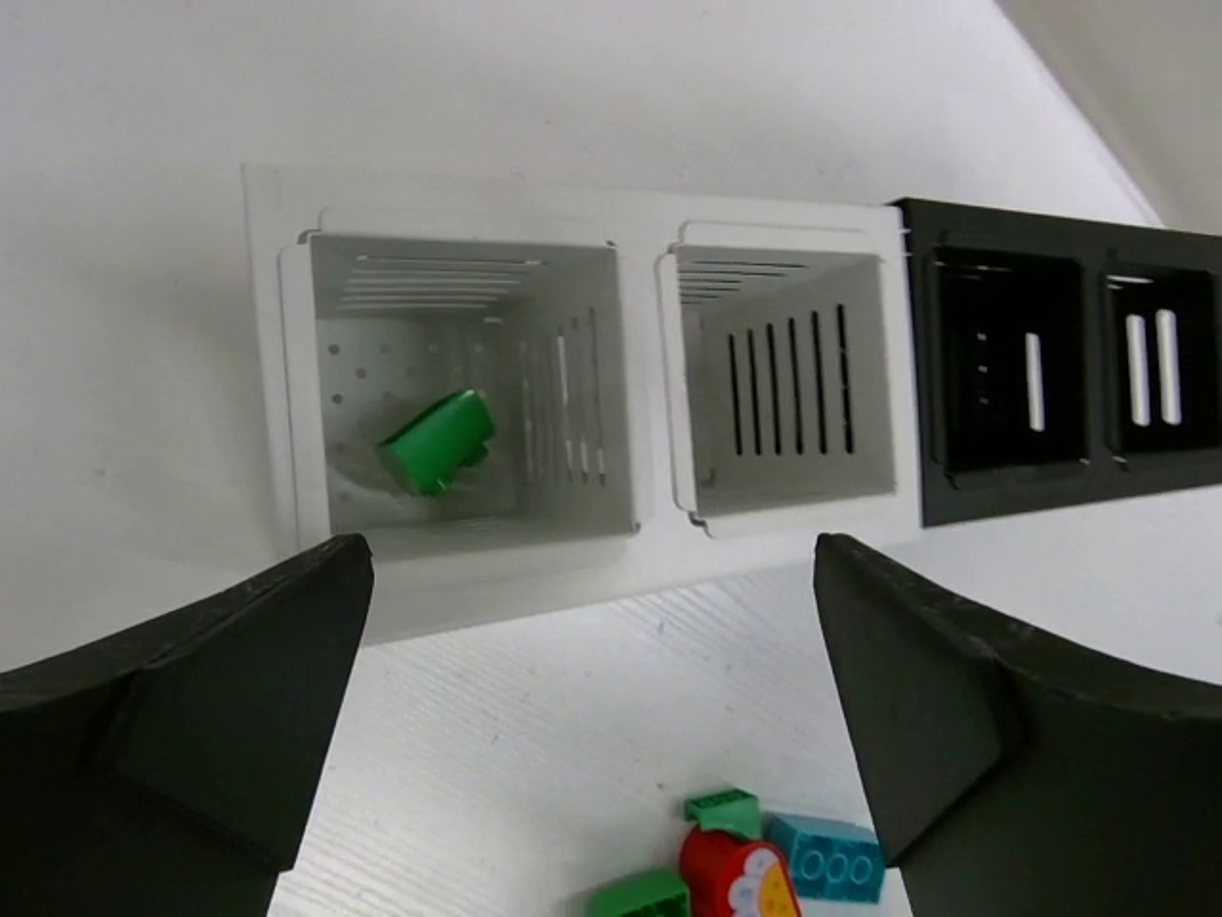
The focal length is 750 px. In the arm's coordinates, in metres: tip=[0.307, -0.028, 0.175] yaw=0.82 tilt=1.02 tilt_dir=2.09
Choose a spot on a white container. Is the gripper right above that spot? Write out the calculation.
White container: at (655, 463)
Where the gripper would land: (527, 543)
Gap right in the picture ≈ 0.035 m
Gap up in the picture ≈ 0.021 m
Picture right, in the arm's axes = (cos(yaw), sin(yaw)) = (cos(0.82), sin(0.82)) = (0.682, 0.731)
Picture up, in the arm's axes = (-sin(yaw), cos(yaw)) = (-0.731, 0.682)
Move = gap right * picture right + gap up * picture up = 0.035 * (0.682, 0.731) + 0.021 * (-0.731, 0.682) = (0.009, 0.040) m
Goal = tip + move = (0.307, -0.028) + (0.009, 0.040) = (0.316, 0.012) m
Length of the move = sqrt(0.009^2 + 0.040^2) = 0.041 m
Lined up (within 0.02 m)? 0.041 >= 0.02, so no
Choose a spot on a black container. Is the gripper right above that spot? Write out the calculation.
Black container: at (1093, 304)
Where the gripper would land: (527, 543)
Gap right in the picture ≈ 0.219 m
Gap up in the picture ≈ 0.084 m
Picture right, in the arm's axes = (cos(yaw), sin(yaw)) = (cos(0.82), sin(0.82)) = (0.682, 0.731)
Picture up, in the arm's axes = (-sin(yaw), cos(yaw)) = (-0.731, 0.682)
Move = gap right * picture right + gap up * picture up = 0.219 * (0.682, 0.731) + 0.084 * (-0.731, 0.682) = (0.088, 0.217) m
Goal = tip + move = (0.307, -0.028) + (0.088, 0.217) = (0.395, 0.189) m
Length of the move = sqrt(0.088^2 + 0.217^2) = 0.234 m
Lined up (within 0.02 m)? 0.234 >= 0.02, so no
